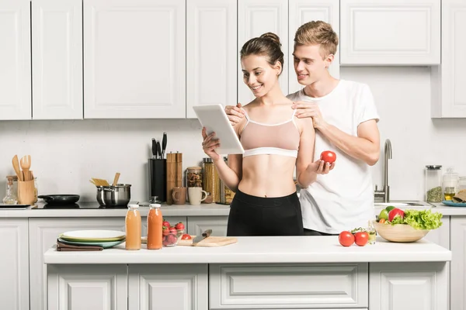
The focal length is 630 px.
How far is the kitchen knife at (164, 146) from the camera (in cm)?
458.6
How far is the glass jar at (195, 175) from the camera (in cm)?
457.4
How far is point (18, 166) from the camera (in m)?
4.477
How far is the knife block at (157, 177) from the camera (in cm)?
455.1
